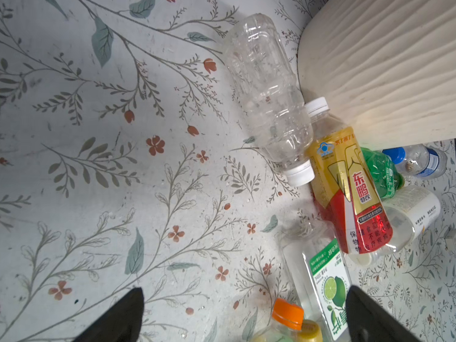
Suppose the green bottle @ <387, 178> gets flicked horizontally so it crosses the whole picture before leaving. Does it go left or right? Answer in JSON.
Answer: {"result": "left"}
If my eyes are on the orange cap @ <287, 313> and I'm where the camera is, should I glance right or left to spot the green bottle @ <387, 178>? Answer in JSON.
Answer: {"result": "right"}
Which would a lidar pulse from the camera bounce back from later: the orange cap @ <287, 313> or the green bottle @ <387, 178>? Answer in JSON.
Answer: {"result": "the green bottle"}
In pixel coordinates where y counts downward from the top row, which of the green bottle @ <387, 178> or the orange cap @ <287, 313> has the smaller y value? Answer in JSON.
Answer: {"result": "the green bottle"}
